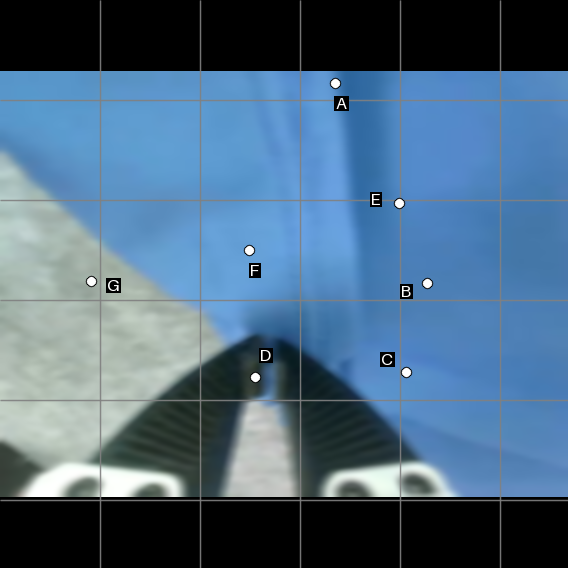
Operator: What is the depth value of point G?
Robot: 150mm.
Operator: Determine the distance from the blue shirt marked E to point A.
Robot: 38mm.
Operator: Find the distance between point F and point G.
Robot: 65mm.
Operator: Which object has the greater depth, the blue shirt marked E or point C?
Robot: Point C.
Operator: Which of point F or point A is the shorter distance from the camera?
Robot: Point A.
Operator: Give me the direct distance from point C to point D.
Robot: 64mm.
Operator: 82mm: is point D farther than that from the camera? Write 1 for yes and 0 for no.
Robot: 1
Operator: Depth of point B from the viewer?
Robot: 132mm.
